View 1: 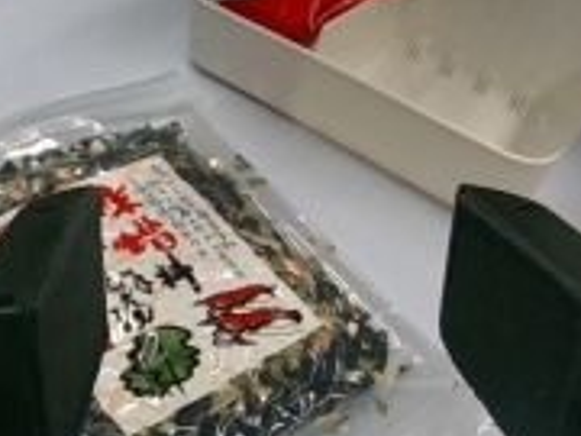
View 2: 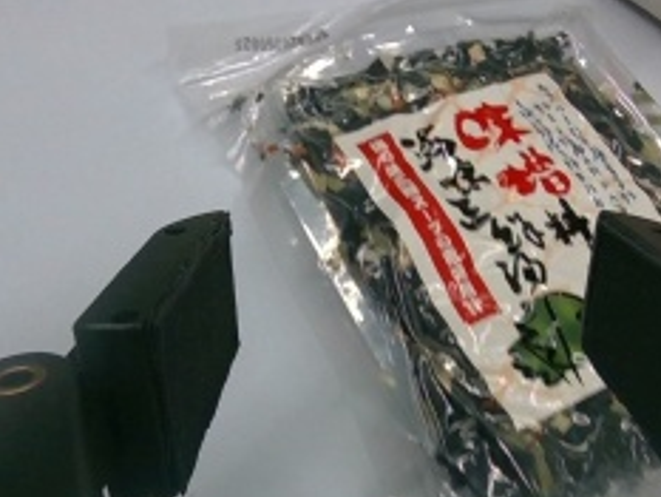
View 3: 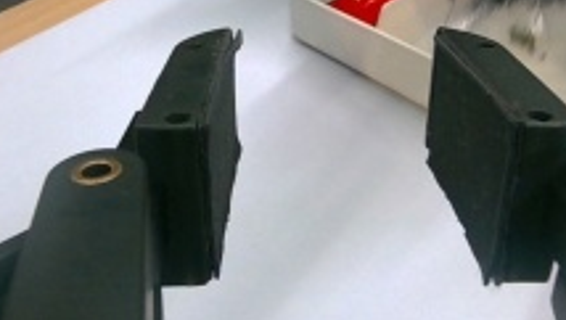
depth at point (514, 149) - 8.0 cm
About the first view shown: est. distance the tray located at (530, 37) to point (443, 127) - 13.6 cm
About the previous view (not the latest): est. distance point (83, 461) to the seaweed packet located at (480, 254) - 15.7 cm
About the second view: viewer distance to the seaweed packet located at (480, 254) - 19.9 cm
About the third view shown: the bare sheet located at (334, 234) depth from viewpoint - 32.6 cm
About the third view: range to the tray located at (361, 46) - 39.8 cm
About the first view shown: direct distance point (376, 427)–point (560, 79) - 27.7 cm
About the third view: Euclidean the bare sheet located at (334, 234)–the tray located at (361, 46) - 14.3 cm
